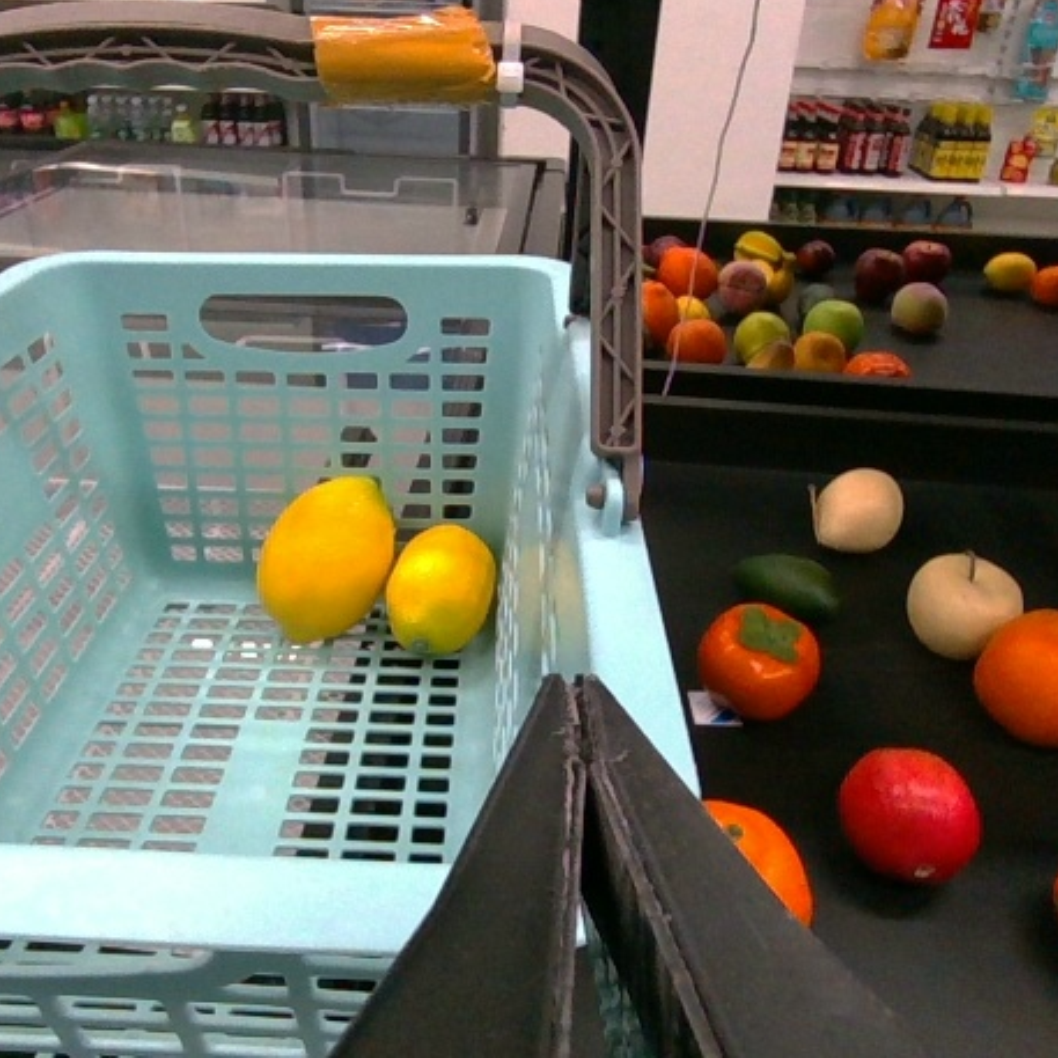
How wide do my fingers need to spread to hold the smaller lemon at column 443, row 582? around 5.1 cm
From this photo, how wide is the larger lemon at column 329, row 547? around 6.7 cm
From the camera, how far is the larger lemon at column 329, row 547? around 46.2 cm
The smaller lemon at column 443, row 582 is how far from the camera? around 46.0 cm
